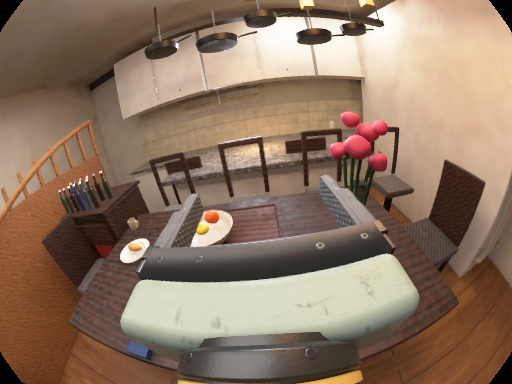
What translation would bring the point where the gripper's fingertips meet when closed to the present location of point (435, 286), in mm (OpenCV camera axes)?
(827, 435, 297)

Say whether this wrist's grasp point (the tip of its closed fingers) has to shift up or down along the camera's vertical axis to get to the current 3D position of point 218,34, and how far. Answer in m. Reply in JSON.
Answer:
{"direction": "up", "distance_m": 1.241}

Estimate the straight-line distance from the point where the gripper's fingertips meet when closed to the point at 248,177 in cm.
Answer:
164.7

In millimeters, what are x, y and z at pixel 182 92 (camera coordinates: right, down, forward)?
(-1109, -1501, 2308)

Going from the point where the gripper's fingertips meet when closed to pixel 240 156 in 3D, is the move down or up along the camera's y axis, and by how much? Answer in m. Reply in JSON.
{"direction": "up", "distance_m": 0.403}

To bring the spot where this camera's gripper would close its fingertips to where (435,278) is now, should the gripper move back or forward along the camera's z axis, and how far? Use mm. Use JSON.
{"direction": "forward", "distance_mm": 329}

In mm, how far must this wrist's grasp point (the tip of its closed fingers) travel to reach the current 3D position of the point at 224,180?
1686

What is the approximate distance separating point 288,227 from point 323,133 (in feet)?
2.662

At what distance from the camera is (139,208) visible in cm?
162.7

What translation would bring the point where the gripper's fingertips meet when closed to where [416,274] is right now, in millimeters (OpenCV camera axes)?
(764, 393, 400)

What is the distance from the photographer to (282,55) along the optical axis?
208.5 centimetres

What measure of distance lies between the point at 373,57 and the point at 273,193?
2.522 meters

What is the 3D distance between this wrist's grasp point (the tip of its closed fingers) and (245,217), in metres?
1.097

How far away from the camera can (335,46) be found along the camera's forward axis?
196.0 centimetres

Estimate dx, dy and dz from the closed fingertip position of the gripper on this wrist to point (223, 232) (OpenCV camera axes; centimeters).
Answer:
(-20.6, 25.0, 93.9)

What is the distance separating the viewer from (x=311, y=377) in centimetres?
2.4

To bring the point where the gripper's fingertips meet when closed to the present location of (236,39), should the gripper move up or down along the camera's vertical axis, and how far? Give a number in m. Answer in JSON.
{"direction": "up", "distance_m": 1.293}

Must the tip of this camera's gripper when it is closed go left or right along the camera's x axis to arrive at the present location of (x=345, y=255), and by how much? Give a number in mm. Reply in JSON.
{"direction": "right", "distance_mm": 30}

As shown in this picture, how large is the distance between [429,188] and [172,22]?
13.302 ft

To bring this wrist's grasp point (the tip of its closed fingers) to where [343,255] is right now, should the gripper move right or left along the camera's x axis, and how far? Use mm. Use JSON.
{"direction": "right", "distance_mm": 30}
